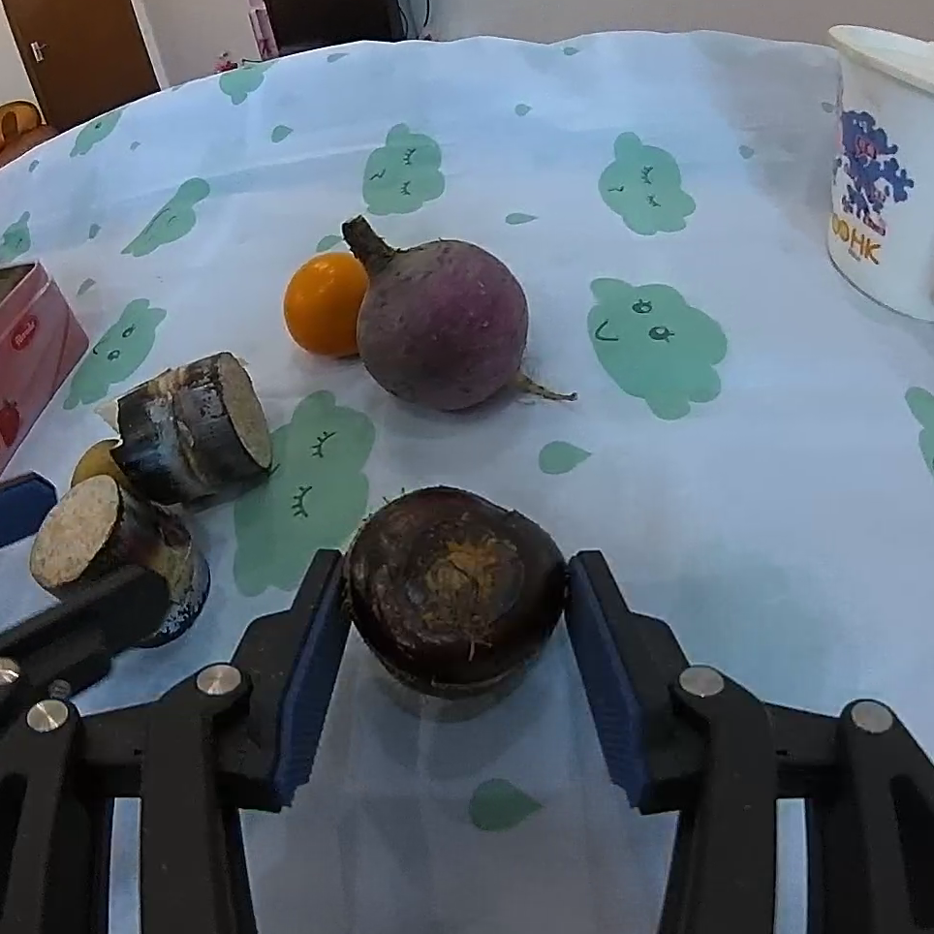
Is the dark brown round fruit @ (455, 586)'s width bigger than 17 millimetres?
Yes.
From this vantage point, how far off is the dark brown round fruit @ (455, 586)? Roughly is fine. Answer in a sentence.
It's roughly 104 millimetres from the lens.
